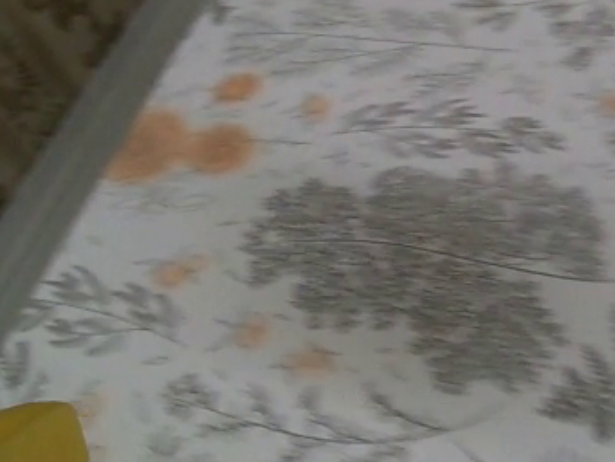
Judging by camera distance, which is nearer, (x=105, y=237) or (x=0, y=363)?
(x=0, y=363)

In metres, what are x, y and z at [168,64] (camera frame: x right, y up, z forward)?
(-0.075, 0.091, 0.394)

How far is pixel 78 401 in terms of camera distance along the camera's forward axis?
0.302 meters

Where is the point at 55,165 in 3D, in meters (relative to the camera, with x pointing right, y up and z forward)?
(-0.127, 0.034, 0.380)

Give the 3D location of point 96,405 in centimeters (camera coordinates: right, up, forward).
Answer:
(-8.2, -6.8, 29.9)

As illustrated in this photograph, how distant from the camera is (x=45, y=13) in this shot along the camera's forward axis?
0.427 metres

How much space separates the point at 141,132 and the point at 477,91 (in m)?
0.171

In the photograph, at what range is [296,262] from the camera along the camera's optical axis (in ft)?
1.021

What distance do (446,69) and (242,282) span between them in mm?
146

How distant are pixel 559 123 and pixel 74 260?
23.1cm

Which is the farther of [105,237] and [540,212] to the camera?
[105,237]

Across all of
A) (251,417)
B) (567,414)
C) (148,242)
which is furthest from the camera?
(148,242)

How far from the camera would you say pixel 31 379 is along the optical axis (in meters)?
0.312

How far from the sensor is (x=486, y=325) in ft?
0.907

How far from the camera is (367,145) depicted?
0.334 meters

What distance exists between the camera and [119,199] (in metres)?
0.351

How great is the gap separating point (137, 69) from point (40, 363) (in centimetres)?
16.8

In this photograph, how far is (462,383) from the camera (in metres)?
0.267

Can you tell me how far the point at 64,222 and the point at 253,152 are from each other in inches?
3.70

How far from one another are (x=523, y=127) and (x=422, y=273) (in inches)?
3.49

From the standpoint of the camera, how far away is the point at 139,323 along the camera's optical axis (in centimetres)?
31.3

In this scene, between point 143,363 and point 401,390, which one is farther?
point 143,363

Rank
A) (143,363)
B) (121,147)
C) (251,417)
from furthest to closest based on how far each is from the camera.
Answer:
(121,147)
(143,363)
(251,417)
